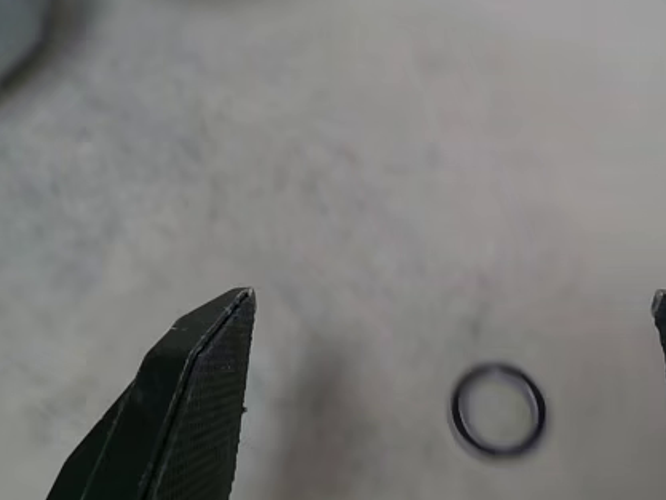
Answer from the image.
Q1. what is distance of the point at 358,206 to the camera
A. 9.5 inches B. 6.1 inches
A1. B. 6.1 inches

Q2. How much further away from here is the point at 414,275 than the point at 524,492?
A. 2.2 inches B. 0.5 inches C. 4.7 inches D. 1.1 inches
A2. D. 1.1 inches

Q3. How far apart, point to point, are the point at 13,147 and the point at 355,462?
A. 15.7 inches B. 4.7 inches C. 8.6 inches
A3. B. 4.7 inches

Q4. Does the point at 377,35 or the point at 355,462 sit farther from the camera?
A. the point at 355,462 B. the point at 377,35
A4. B. the point at 377,35

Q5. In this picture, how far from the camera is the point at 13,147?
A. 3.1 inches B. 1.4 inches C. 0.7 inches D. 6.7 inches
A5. D. 6.7 inches

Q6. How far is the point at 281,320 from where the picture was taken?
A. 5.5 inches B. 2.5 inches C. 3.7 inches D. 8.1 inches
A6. A. 5.5 inches

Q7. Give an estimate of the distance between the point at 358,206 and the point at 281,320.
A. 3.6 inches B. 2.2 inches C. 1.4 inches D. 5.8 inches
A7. C. 1.4 inches

